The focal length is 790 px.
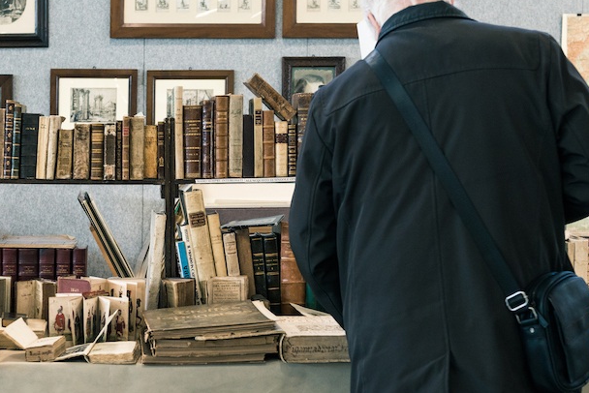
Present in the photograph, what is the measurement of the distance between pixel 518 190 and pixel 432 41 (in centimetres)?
34

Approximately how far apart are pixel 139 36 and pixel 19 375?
2.58 meters

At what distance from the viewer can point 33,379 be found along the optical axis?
78.2 inches

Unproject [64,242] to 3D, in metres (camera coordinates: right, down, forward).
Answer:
(-0.80, 0.16, 2.72)

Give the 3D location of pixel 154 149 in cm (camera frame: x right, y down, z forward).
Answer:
(-43, -14, 242)

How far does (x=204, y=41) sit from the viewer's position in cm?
427

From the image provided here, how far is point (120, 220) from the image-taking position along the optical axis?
4313 mm

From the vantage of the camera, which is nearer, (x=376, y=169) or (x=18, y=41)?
(x=376, y=169)

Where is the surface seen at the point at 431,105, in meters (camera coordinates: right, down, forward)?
(0.26, -0.17, 1.57)

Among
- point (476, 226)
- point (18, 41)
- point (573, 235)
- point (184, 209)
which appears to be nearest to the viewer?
point (476, 226)

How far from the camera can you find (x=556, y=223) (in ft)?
5.49

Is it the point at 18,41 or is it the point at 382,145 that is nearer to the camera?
the point at 382,145

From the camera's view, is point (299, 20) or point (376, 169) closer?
point (376, 169)

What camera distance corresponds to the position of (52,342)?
2054 mm

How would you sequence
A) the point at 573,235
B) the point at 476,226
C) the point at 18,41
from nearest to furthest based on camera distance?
the point at 476,226 < the point at 573,235 < the point at 18,41

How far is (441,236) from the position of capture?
1550 mm

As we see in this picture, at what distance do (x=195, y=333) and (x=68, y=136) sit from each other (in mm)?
765

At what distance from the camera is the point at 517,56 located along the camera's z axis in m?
1.60

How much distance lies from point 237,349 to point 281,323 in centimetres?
18

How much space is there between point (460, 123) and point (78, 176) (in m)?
1.27

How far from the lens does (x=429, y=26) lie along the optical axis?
1.63 meters

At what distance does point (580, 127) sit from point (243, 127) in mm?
1091

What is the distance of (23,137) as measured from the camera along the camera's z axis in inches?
92.1
